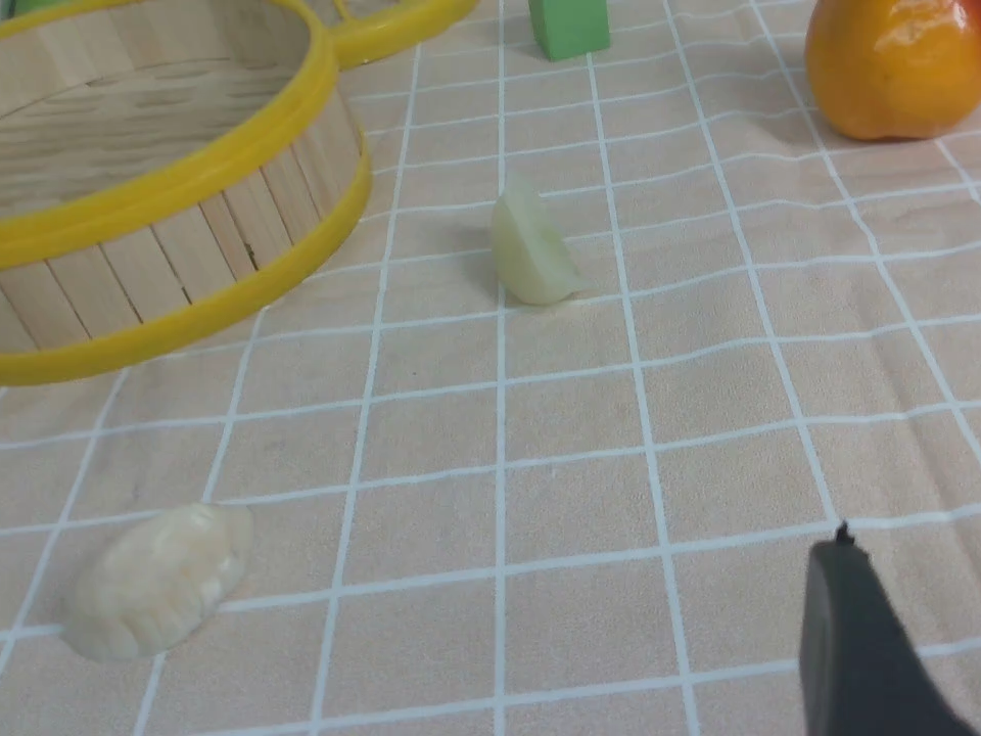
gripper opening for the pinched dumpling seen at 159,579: 3.3 centimeters
